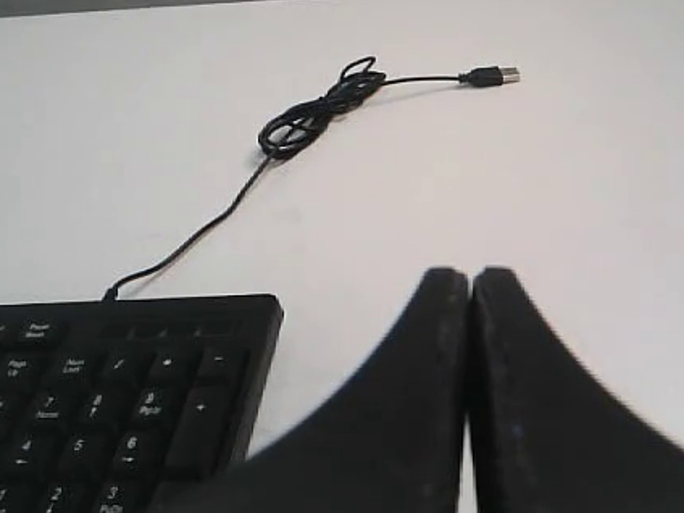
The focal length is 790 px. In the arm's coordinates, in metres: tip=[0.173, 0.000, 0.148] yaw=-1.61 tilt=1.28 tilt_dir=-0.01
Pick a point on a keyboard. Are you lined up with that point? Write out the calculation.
Keyboard: at (89, 410)
Spot straight below the gripper: below the picture
Offset right in the picture ≈ -0.151 m
Offset up in the picture ≈ 0.106 m
Picture right, in the arm's axes = (cos(yaw), sin(yaw)) = (cos(-1.61), sin(-1.61)) = (-0.039, -0.999)
Picture up, in the arm's axes = (-sin(yaw), cos(yaw)) = (0.999, -0.039)
Move = offset right × picture right + offset up × picture up = -0.151 × (-0.039, -0.999) + 0.106 × (0.999, -0.039) = (0.112, 0.147) m
Target = tip + move = (0.173, 0.000) + (0.112, 0.147) = (0.285, 0.147) m
Distance to move = √(0.112² + 0.147²) = 0.185 m
Lined up (within 0.02 m)? 0.185 ≥ 0.02, so no
